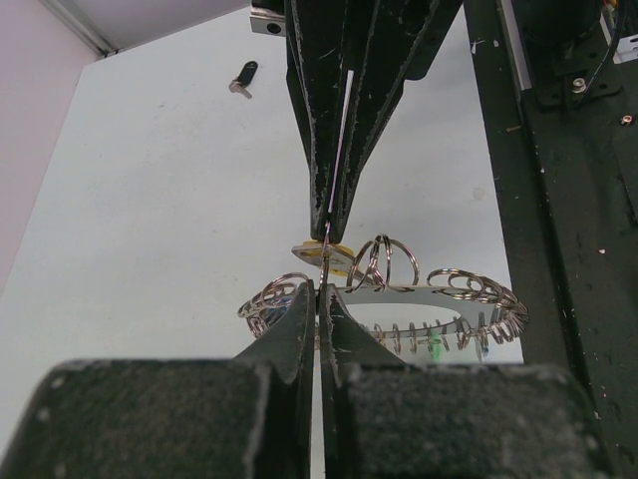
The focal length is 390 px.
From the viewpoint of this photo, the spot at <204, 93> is 605 millimeters away.
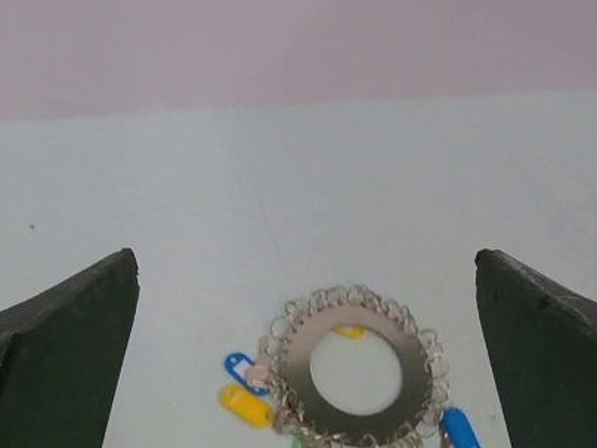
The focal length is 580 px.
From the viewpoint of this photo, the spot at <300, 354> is 531 millimeters away.
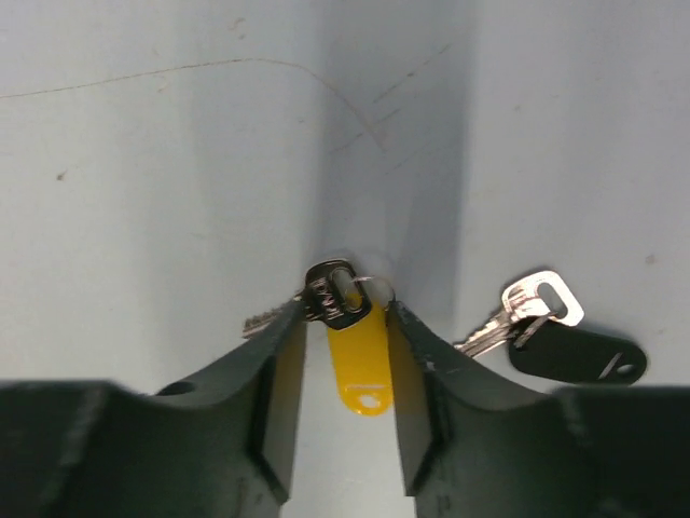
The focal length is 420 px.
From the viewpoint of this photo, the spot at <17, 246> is 174 millimeters away.
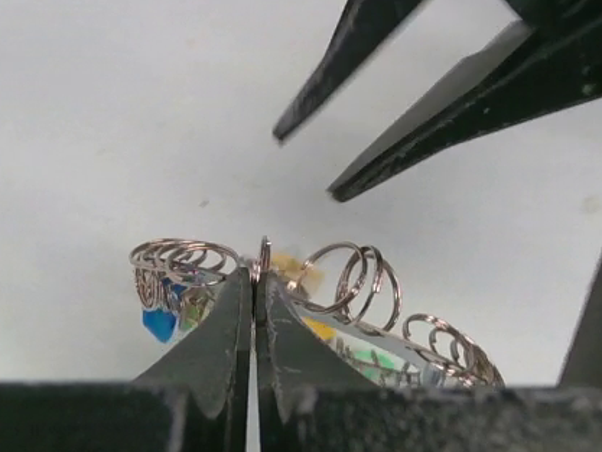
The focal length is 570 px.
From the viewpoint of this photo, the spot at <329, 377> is 82 millimeters away.
